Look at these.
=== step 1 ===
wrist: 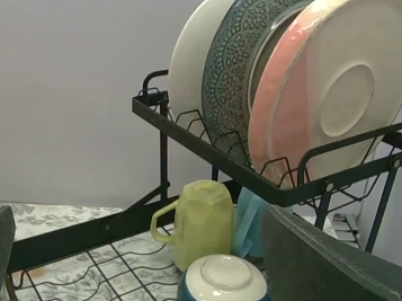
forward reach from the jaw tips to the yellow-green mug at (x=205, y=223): 21.7 cm.
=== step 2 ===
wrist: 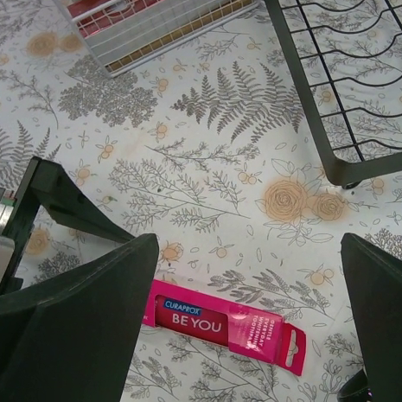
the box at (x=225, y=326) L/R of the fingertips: Left.
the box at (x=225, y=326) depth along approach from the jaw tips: 1.5 cm.
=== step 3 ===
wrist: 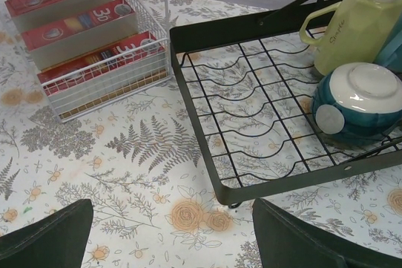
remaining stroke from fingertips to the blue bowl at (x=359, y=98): 21.1 cm.
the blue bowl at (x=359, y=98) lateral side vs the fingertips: Right.
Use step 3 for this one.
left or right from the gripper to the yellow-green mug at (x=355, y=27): Right.
